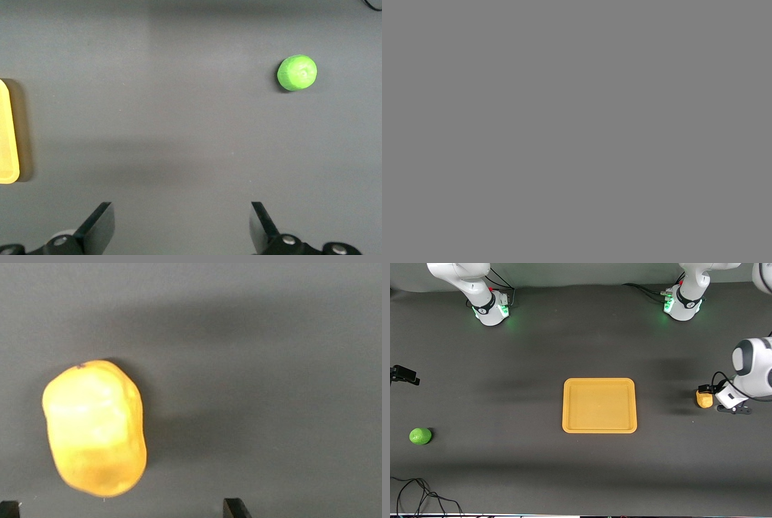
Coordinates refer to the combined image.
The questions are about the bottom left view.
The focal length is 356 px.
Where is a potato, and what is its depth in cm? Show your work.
Position in the image: (95, 427)
Edge pixels: (85, 363), (108, 497)
Size in the image = sqrt((108 - 85)**2 + (497 - 363)**2) = 136 px
Real size ~ 8.8 cm
Depth = focal length * real size / size in the image = 356 * 8.8 / 136 = 23.0 cm
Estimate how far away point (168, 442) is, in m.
0.262
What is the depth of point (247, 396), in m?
0.252
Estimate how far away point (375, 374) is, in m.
0.251
